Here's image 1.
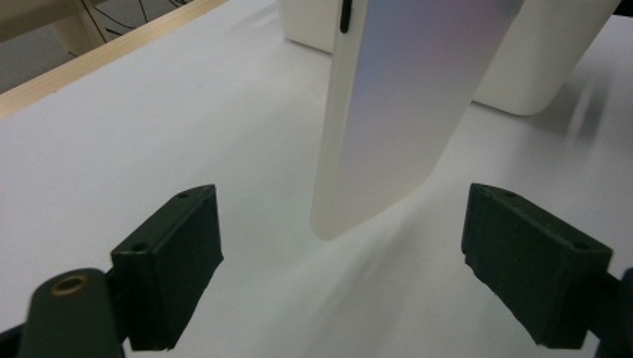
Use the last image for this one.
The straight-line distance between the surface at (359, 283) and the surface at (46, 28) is 251 centimetres.
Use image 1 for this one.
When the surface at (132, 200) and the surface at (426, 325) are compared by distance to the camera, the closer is the surface at (426, 325).
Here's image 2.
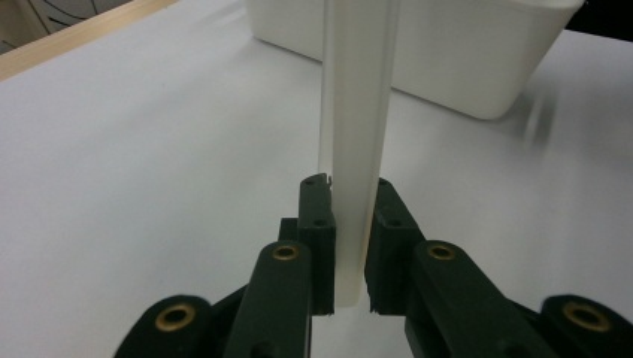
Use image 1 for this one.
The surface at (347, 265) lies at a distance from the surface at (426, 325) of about 5 centimetres.
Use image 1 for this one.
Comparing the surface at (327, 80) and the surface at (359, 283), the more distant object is the surface at (327, 80).
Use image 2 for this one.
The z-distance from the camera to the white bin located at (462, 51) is 24 centimetres.
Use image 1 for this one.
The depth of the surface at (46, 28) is 188 centimetres.
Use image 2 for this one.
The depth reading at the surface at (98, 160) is 23 centimetres.
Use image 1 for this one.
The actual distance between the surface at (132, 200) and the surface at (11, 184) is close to 10 centimetres.
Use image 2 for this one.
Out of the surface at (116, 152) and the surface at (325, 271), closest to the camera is the surface at (325, 271).
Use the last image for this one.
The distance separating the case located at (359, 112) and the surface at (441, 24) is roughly 21 centimetres.
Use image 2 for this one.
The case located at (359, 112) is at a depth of 7 centimetres.
